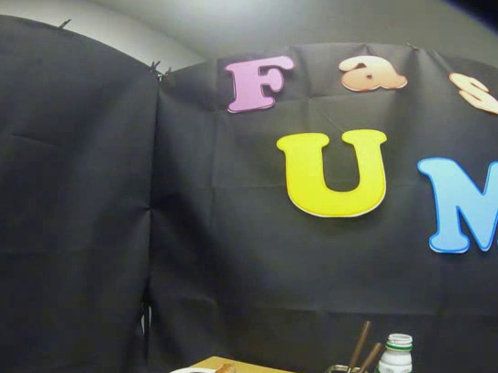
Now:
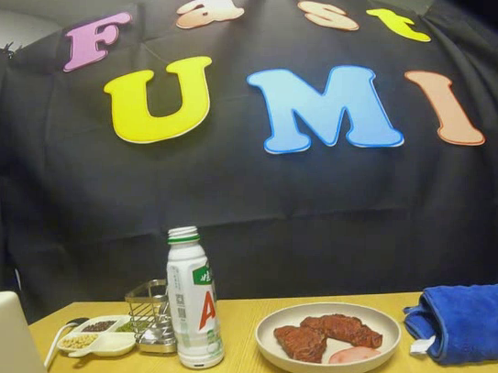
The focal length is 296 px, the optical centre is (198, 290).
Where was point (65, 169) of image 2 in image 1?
[233, 222]
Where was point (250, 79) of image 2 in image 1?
[421, 165]
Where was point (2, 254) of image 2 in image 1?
[142, 288]
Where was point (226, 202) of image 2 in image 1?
[391, 291]
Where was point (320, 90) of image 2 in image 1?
[480, 188]
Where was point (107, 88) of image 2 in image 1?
[280, 144]
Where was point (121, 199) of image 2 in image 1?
[291, 268]
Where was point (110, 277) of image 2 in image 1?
[262, 341]
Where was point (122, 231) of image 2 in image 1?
[286, 299]
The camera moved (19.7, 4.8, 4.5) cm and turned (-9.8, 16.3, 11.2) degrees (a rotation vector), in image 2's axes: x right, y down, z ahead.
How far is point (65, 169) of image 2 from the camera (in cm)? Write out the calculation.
Same point in image 1: (233, 222)
Lens distortion: too large to triangulate
Depth by eye ≈ 72.1 cm
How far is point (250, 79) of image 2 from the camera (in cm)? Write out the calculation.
Same point in image 1: (421, 165)
Lens distortion: too large to triangulate
Depth by eye ≈ 53.8 cm
